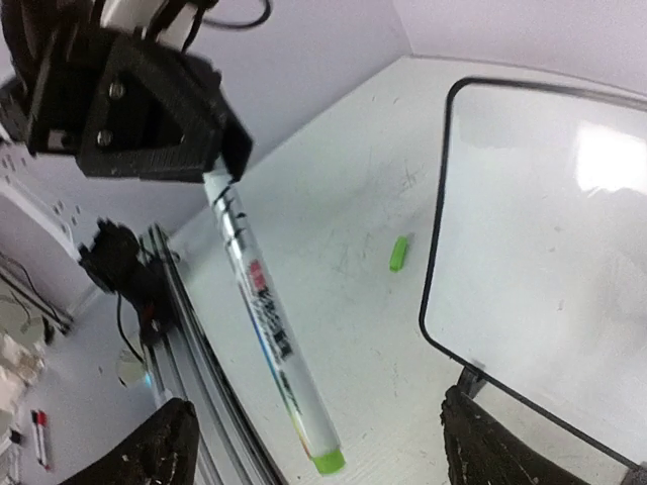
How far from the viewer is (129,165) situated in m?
0.123

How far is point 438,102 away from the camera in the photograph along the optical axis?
557 millimetres

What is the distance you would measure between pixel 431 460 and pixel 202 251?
1.593 ft

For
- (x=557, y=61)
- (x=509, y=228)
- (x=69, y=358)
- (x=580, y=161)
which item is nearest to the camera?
(x=580, y=161)

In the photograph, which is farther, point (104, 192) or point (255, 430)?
point (104, 192)

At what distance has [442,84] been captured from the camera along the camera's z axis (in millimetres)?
594

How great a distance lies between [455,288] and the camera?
244 millimetres

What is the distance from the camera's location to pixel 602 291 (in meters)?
0.151

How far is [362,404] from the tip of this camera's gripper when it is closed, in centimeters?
22.1

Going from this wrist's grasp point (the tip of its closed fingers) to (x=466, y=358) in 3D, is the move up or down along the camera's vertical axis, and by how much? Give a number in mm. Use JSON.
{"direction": "down", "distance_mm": 39}

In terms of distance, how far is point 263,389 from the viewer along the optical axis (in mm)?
348

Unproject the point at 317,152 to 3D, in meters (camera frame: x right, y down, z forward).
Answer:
(0.004, -0.169, 0.626)

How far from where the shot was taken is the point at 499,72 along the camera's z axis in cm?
53.8

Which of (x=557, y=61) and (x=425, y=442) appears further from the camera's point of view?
(x=557, y=61)

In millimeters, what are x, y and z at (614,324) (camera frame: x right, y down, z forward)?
(172, 47, 146)

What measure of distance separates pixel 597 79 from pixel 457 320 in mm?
558

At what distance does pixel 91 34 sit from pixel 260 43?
0.628 m

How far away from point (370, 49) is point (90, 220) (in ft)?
2.433

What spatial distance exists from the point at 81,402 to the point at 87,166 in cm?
53.4

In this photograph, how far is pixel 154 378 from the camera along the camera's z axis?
41.9cm

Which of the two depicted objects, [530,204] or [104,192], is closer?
[530,204]

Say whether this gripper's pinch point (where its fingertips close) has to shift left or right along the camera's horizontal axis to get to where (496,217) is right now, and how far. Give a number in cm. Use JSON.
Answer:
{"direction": "right", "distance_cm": 11.4}

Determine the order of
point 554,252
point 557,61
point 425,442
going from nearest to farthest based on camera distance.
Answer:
1. point 554,252
2. point 425,442
3. point 557,61

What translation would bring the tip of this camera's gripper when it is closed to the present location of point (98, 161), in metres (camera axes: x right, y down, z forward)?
(-0.096, -0.087, 0.033)

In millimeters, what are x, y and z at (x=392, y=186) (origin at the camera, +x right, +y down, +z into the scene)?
(105, -78, 464)

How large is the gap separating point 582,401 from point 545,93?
0.194m

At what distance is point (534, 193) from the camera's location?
0.177 metres
